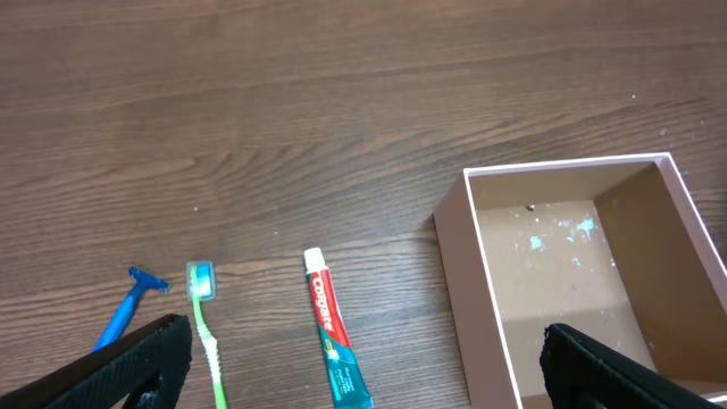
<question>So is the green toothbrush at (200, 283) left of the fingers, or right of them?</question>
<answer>left</answer>
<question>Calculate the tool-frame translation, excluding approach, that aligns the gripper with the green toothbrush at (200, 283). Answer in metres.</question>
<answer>left: 0.150m / down: 0.140m</answer>
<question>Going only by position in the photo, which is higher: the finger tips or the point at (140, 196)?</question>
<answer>the point at (140, 196)</answer>
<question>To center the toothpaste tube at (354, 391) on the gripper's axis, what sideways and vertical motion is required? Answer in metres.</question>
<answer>left: 0.008m / down: 0.205m</answer>
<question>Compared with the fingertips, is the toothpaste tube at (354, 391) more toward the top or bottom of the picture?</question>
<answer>bottom</answer>
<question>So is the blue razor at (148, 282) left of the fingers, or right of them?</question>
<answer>left</answer>
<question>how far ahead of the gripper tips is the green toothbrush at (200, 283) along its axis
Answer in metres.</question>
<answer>about 0.199m</answer>
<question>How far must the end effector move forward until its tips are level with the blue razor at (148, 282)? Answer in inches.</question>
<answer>about 7.8in</answer>
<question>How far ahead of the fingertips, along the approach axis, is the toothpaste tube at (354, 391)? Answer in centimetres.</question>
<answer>about 13.9cm</answer>
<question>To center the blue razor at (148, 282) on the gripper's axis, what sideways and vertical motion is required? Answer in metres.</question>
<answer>left: 0.198m / down: 0.138m</answer>
